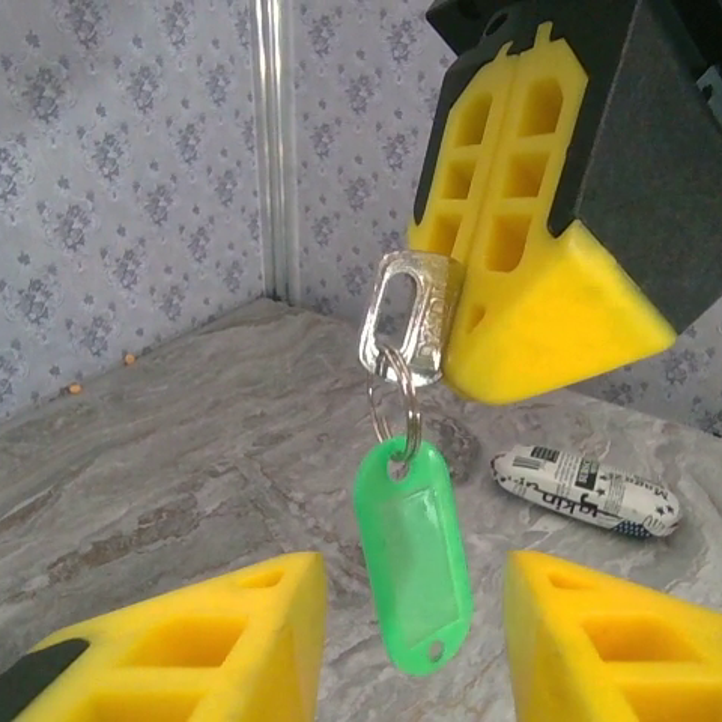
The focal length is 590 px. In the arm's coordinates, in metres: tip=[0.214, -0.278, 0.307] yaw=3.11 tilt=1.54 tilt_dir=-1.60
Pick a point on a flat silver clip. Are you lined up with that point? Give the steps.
Flat silver clip: pixel (417, 318)
Going straight down, the gripper lands: below the picture
Offset right in the picture ≈ -0.001 m
Offset up in the picture ≈ 0.033 m
Picture right, in the arm's axes = (cos(yaw), sin(yaw)) = (cos(3.11), sin(3.11)) = (-1.000, 0.032)
Picture up, in the arm's axes = (-sin(yaw), cos(yaw)) = (-0.032, -1.000)
Move = offset right * picture right + offset up * picture up = -0.001 * (-1.000, 0.032) + 0.033 * (-0.032, -1.000) = (0.000, -0.033) m
New position = tip + move = (0.214, -0.278) + (0.000, -0.033) = (0.214, -0.311) m
Length of the move = sqrt(0.000^2 + (-0.033)^2) = 0.033 m
Lined up (within 0.02 m)? 0.033 >= 0.02, so no
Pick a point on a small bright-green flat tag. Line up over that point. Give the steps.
Small bright-green flat tag: pixel (414, 557)
Going straight down, the gripper lands: below the picture
Offset right in the picture ≈ 0.000 m
Offset up in the picture ≈ 0.016 m
Picture right, in the arm's axes = (cos(yaw), sin(yaw)) = (cos(3.11), sin(3.11)) = (-1.000, 0.032)
Picture up, in the arm's axes = (-sin(yaw), cos(yaw)) = (-0.032, -1.000)
Move = offset right * picture right + offset up * picture up = 0.000 * (-1.000, 0.032) + 0.016 * (-0.032, -1.000) = (-0.001, -0.016) m
New position = tip + move = (0.214, -0.278) + (-0.001, -0.016) = (0.213, -0.294) m
Length of the move = sqrt((-0.001)^2 + (-0.016)^2) = 0.016 m
Lined up already (within 0.02 m)? 0.016 < 0.02, so yes
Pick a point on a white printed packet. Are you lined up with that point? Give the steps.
White printed packet: pixel (587, 492)
Going straight down, the gripper lands: below the picture
Offset right in the picture ≈ 0.157 m
Offset up in the picture ≈ 0.324 m
Picture right, in the arm's axes = (cos(yaw), sin(yaw)) = (cos(3.11), sin(3.11)) = (-1.000, 0.032)
Picture up, in the arm's axes = (-sin(yaw), cos(yaw)) = (-0.032, -1.000)
Move = offset right * picture right + offset up * picture up = 0.157 * (-1.000, 0.032) + 0.324 * (-0.032, -1.000) = (-0.167, -0.319) m
New position = tip + move = (0.214, -0.278) + (-0.167, -0.319) = (0.047, -0.597) m
Length of the move = sqrt((-0.167)^2 + (-0.319)^2) = 0.360 m
Lined up (within 0.02 m)? 0.360 >= 0.02, so no
